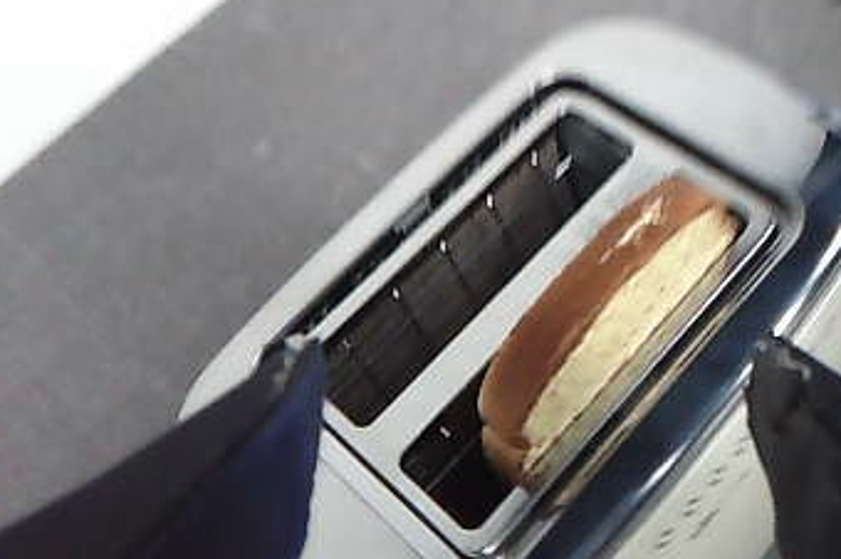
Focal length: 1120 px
Operator: I'm curious how long the bread is. Round it.
Robot: Approx. 11 cm
Operator: Please report the distance between the lens and the bread. Round it.
Robot: Approx. 34 cm
